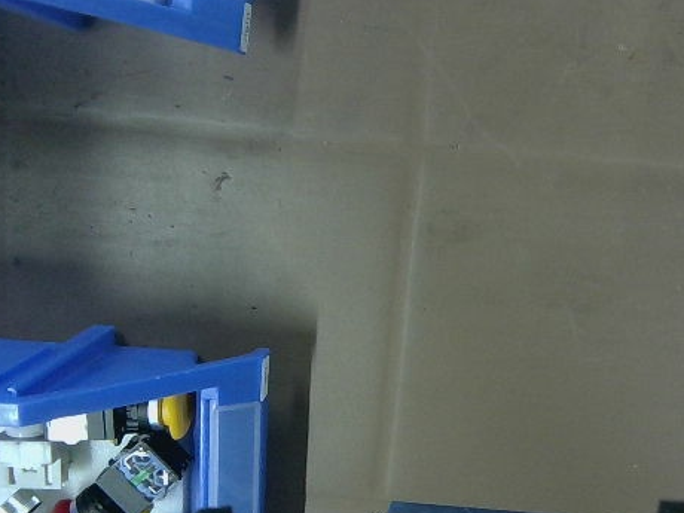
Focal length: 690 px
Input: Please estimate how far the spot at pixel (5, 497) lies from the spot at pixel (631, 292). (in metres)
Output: It's about 0.429 meters.
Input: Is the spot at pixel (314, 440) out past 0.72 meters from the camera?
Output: No.
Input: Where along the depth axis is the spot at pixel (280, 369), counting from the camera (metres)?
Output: 0.455 meters or so.
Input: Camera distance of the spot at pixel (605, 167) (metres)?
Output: Depth: 0.423 meters.
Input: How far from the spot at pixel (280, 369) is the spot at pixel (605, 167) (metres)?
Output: Around 0.246 meters, point to point.
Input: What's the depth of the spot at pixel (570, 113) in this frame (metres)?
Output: Estimated at 0.419 meters.
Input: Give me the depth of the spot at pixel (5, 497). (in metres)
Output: Roughly 0.462 meters from the viewpoint.
